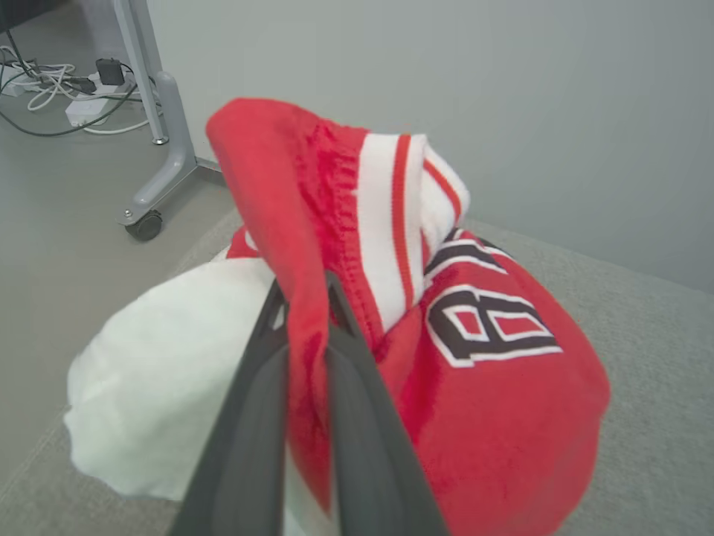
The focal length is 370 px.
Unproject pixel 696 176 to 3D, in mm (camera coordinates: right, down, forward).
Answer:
(380, -102, 430)

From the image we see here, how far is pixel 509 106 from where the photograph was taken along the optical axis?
0.444 m

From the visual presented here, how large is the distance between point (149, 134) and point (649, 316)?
39.10 inches

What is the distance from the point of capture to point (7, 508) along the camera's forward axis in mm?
139

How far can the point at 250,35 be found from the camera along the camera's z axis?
483 millimetres

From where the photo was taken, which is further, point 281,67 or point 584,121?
point 281,67

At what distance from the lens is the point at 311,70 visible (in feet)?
1.610

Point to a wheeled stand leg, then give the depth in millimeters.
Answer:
(178, 141), 675 millimeters

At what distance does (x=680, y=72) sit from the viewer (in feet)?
1.204

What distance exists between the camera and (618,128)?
0.423 meters

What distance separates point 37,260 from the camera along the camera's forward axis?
61.2cm

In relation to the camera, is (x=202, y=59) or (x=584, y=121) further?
(x=202, y=59)

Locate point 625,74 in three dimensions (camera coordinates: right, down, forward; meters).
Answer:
(0.273, -0.197, 0.383)

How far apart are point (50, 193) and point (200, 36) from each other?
51.3cm

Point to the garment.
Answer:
(494,386)

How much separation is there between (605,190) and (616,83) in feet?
0.436

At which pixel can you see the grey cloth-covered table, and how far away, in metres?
[695,417], 0.204 metres

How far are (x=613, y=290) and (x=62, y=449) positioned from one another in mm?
325

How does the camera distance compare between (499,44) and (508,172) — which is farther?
(508,172)

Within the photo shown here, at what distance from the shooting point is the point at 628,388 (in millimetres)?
214
